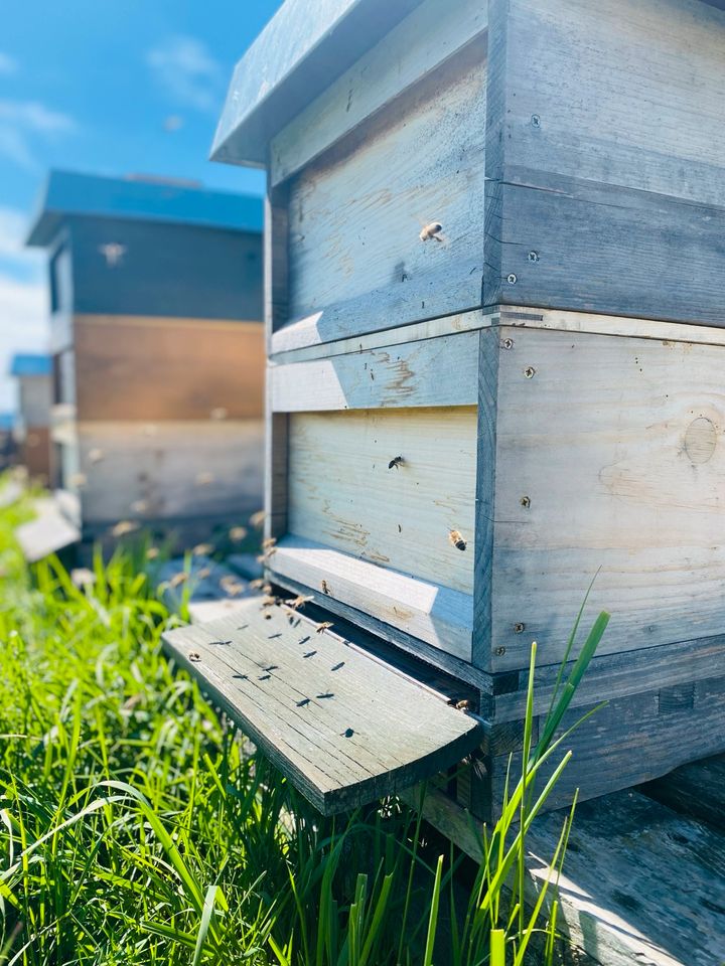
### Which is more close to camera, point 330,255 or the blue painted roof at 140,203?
Point 330,255.

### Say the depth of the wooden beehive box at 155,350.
1926 millimetres.

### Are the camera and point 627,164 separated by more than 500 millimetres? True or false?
True.

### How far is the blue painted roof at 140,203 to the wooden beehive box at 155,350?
284 millimetres.

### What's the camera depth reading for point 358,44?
1065 millimetres.

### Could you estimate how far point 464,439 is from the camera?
996 millimetres.

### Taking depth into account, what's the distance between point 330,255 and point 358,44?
229 millimetres.

